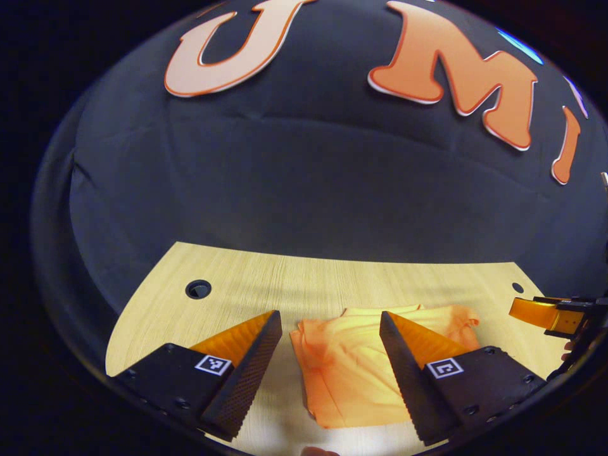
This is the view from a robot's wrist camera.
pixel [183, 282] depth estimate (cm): 35.4
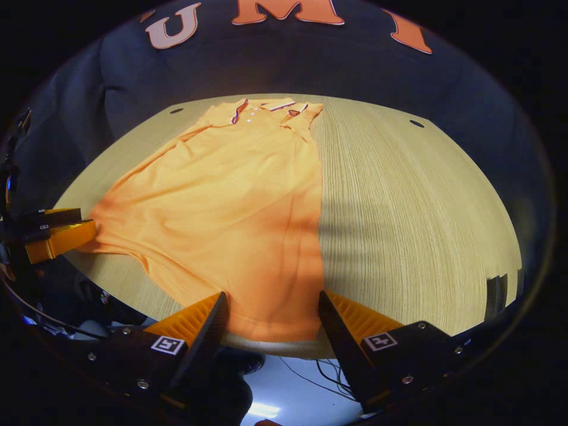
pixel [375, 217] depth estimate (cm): 18.9
